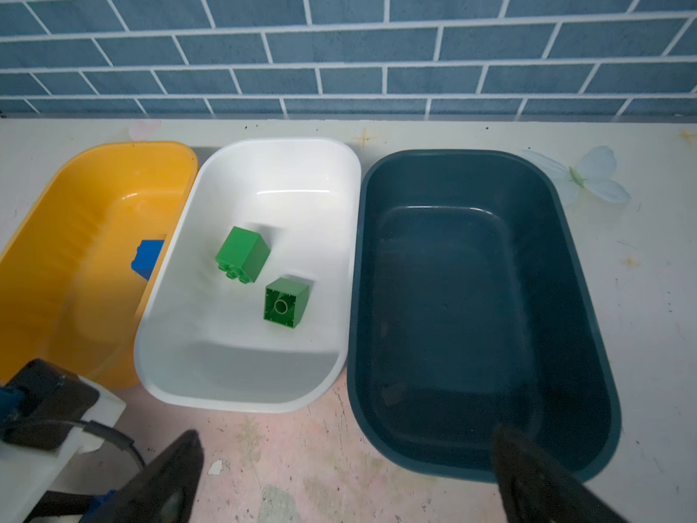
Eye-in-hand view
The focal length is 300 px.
Q1. does the dark teal container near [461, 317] fall within 50 cm of gripper tips
[1] No
[2] Yes
A1. 2

